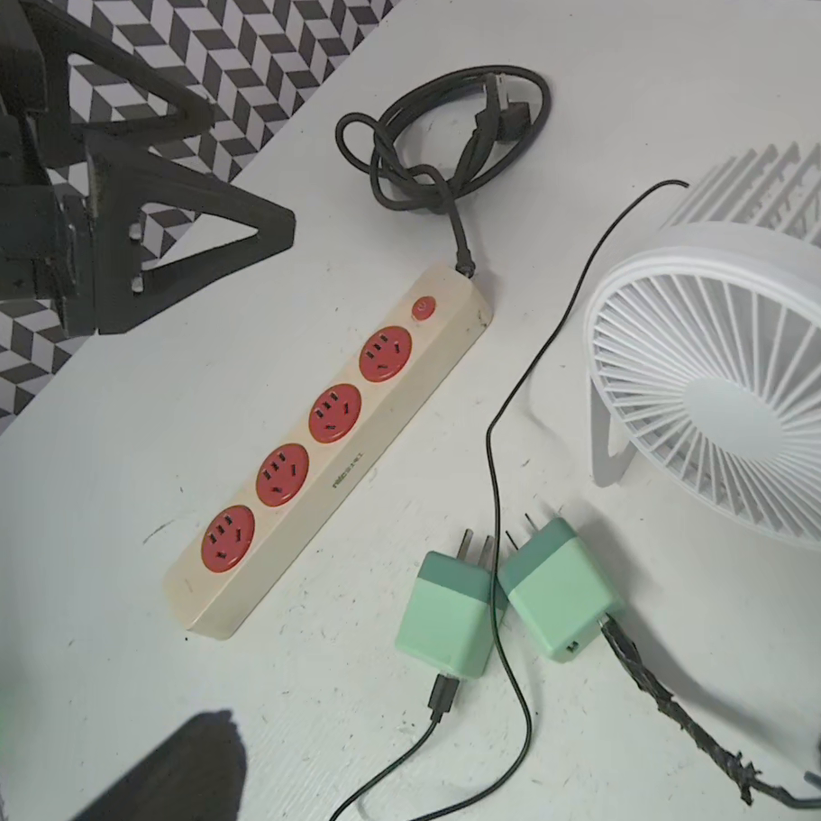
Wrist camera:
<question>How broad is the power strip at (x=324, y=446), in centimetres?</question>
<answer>The power strip at (x=324, y=446): about 5.0 cm.</answer>
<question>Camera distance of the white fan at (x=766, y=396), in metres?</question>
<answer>Somewhere near 0.185 m.</answer>
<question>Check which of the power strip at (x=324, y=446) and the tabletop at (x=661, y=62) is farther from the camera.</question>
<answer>The tabletop lies farther out.</answer>
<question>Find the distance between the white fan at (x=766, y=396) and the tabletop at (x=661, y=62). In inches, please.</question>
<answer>The distance is about 13.3 in.</answer>
